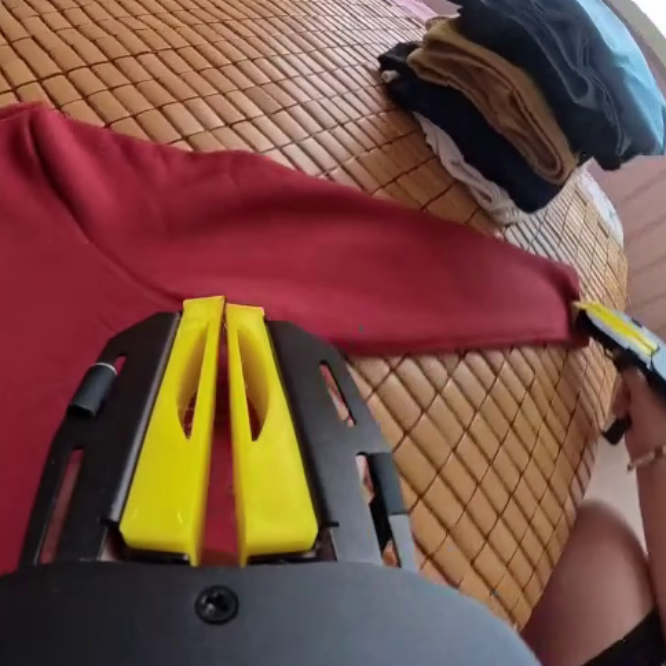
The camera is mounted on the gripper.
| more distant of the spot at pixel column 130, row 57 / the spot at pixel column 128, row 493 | the spot at pixel column 130, row 57 |
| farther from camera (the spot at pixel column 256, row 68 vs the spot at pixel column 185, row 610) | the spot at pixel column 256, row 68 |
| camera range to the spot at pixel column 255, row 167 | 27.5 cm |
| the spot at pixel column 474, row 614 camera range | 5.4 cm |
